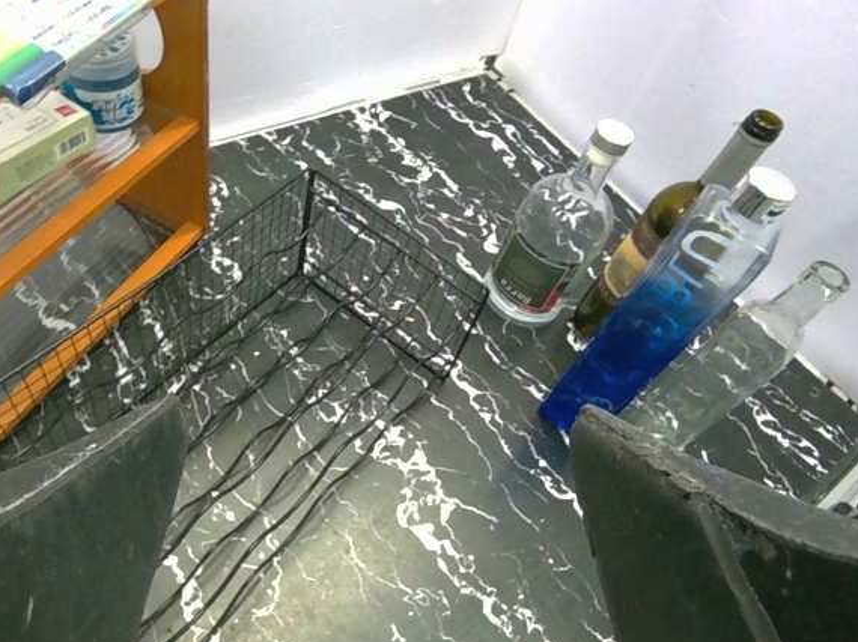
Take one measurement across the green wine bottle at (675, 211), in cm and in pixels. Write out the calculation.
Physical span ~ 28.8 cm
Endpoints: (571, 320), (771, 111)
Span in pixels = sqrt((771 - 571)**2 + (320 - 111)**2) = 289 px
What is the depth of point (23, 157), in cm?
47.8
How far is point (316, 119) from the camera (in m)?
0.861
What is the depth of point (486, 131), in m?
0.920
